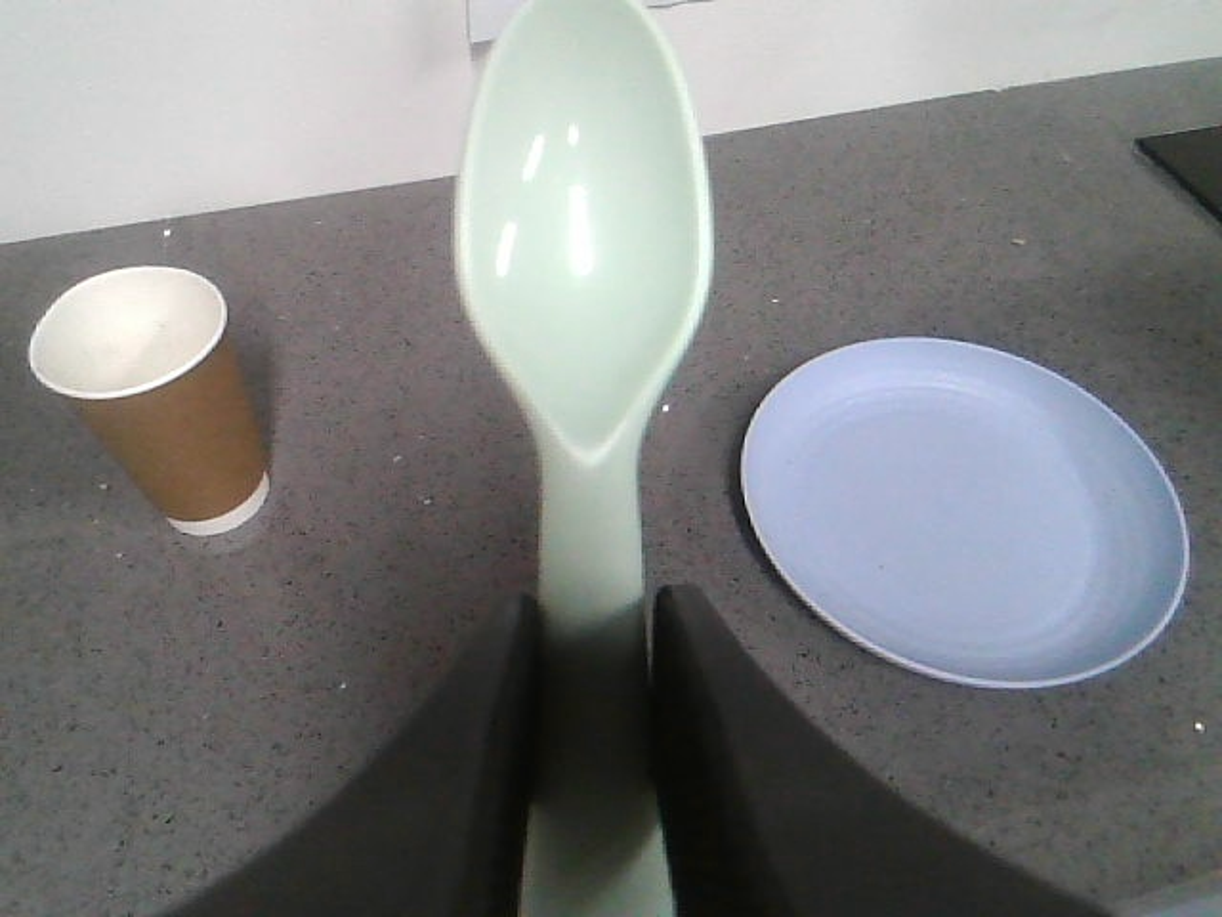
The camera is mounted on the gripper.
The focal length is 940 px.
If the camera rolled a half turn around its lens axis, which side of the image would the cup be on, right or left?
right

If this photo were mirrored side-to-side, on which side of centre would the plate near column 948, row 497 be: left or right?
left

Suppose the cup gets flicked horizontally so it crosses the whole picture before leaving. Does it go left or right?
right

